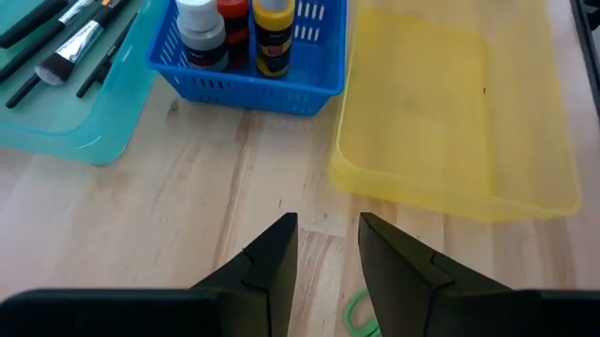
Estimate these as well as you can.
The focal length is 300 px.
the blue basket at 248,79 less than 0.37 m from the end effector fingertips yep
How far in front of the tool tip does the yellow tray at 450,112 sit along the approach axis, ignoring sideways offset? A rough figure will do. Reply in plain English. For the fingertips to be even with the yellow tray at 450,112, the arm must advance 23 cm.
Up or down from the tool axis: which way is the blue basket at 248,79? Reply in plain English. In the gripper's own frame, the vertical direction toward the blue basket at 248,79 is up.
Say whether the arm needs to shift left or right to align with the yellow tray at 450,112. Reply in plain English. Compared with the jaws, the yellow tray at 450,112 is off to the right.
